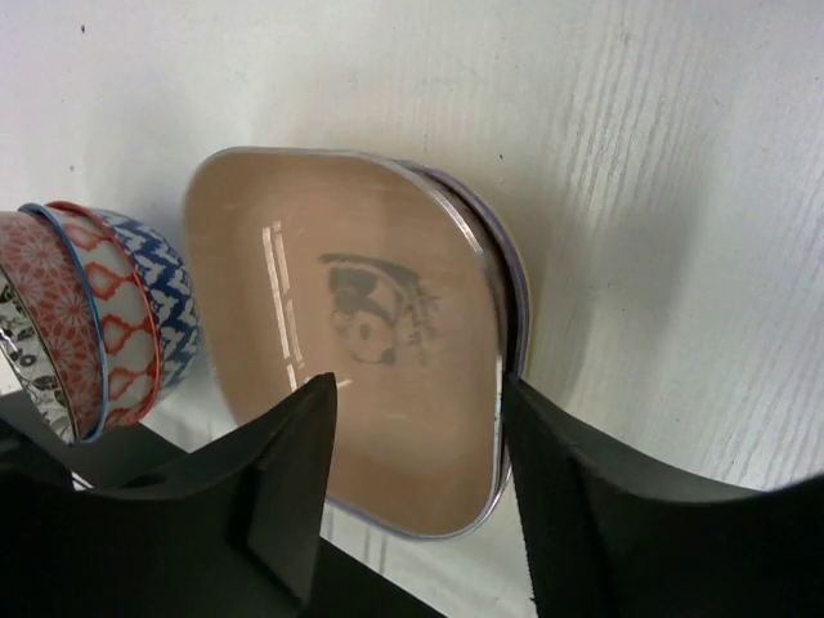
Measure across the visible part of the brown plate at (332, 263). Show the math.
True size ≈ 14.1 cm
Edges: (344, 153), (344, 506)
Apparent size = 506 - 153 = 353 px
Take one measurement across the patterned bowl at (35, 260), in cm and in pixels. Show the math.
True size ≈ 9.9 cm
Edges: (21, 212), (94, 428)
Apparent size = √((94 - 21)² + (428 - 212)²) = 228 px
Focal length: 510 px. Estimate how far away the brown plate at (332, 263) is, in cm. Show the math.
Depth = focal length × true size / apparent size = 510 × 14.1 / 353 = 20.4 cm
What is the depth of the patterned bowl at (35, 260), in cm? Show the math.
Depth = focal length × true size / apparent size = 510 × 9.9 / 228 = 22.1 cm
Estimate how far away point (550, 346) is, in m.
0.190
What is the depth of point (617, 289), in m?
0.172
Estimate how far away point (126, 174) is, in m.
0.298
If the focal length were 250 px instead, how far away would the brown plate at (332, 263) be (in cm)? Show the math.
Depth = focal length × true size / apparent size = 250 × 14.1 / 353 = 10.0 cm
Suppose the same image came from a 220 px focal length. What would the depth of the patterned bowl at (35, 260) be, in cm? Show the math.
Depth = focal length × true size / apparent size = 220 × 9.9 / 228 = 9.6 cm
